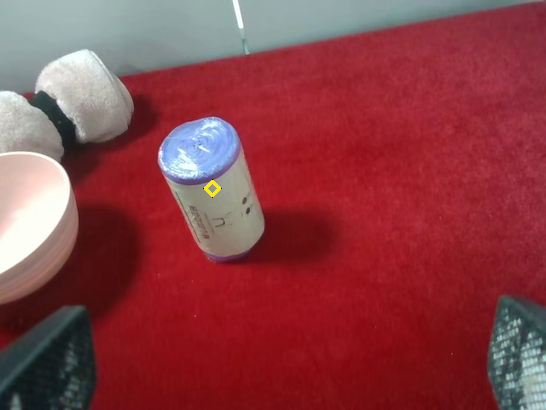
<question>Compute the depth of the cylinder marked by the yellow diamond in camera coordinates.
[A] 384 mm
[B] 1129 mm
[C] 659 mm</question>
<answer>A</answer>
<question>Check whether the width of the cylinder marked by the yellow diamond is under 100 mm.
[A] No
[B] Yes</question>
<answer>B</answer>
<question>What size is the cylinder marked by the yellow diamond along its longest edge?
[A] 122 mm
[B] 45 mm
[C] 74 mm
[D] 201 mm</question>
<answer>A</answer>
